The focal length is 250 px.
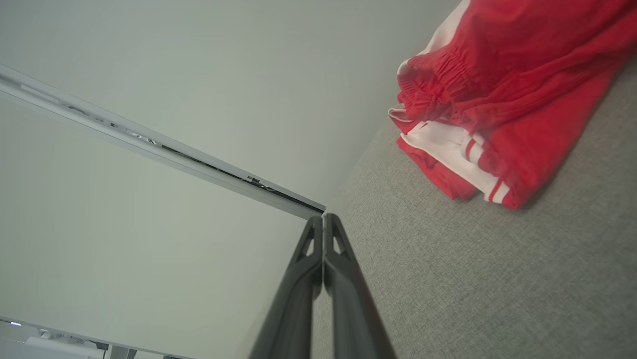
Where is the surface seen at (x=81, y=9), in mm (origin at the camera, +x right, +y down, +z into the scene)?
(-485, -348, 519)

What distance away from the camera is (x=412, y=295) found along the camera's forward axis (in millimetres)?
224

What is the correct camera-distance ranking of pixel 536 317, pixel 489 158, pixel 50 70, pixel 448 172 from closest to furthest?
pixel 536 317, pixel 489 158, pixel 448 172, pixel 50 70

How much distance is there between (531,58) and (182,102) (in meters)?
0.665

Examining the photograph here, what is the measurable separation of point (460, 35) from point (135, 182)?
0.795 meters

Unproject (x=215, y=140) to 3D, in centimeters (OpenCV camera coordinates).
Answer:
(-26.9, -10.1, 67.1)

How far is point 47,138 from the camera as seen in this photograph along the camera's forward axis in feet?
2.056

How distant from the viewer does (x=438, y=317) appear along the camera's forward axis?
191mm

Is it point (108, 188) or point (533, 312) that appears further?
point (108, 188)

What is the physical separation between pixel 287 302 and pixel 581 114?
24.3 cm

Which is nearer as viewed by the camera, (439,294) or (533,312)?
(533,312)

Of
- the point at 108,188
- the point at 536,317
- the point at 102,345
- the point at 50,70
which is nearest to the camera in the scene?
the point at 536,317

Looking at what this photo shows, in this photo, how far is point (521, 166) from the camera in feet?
0.580

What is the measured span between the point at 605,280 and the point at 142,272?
103.3 centimetres

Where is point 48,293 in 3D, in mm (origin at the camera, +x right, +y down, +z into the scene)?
(-925, 387, 804)

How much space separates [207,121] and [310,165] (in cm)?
28.6

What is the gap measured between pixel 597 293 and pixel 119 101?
32.92 inches

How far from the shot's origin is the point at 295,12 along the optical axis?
1.867 feet

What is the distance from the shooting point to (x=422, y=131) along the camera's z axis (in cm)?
29.9

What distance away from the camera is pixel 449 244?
0.219 metres

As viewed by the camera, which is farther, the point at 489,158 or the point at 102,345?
the point at 102,345

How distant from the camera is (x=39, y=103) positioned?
0.574 m

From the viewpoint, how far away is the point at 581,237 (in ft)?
0.466
